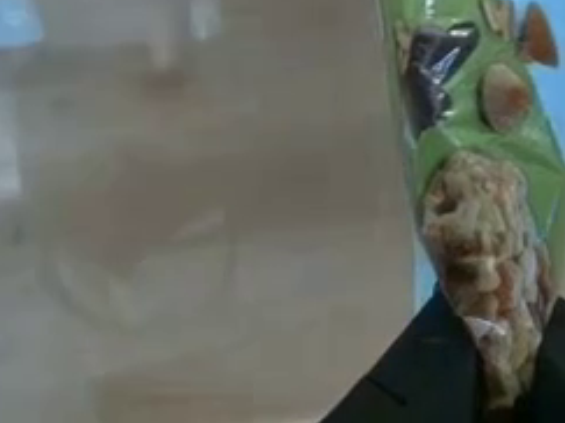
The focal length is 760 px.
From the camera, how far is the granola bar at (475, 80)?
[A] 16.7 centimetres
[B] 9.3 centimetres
B
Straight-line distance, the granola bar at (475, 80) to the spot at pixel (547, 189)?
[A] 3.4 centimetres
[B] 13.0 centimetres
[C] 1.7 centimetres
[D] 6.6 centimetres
C
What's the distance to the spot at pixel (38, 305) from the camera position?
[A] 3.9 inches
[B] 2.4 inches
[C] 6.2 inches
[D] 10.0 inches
C
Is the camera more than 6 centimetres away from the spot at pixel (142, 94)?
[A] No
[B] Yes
B
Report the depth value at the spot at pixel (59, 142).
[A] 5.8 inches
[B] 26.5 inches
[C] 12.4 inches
A
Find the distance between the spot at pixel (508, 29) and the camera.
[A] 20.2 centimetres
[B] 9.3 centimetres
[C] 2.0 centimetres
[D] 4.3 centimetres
B
